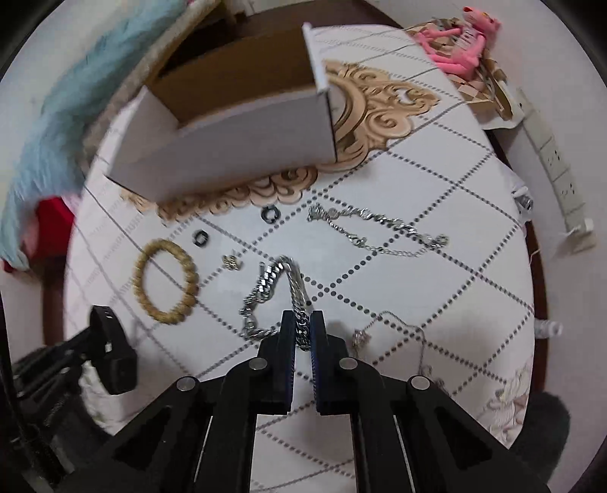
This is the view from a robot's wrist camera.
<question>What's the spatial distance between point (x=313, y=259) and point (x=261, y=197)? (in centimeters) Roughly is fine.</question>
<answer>7</answer>
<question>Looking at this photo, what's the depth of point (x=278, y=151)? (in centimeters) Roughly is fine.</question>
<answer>17</answer>
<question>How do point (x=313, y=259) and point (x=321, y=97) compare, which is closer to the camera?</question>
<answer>point (x=321, y=97)</answer>
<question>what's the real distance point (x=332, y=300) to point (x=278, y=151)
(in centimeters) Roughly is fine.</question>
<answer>12</answer>
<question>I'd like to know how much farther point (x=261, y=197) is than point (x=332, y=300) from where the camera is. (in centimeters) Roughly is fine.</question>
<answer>3</answer>
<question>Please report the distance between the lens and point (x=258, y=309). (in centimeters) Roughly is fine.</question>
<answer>17</answer>
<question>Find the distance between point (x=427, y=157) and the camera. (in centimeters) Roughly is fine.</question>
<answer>17</answer>
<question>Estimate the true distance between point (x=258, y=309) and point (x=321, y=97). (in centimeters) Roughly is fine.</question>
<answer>16</answer>
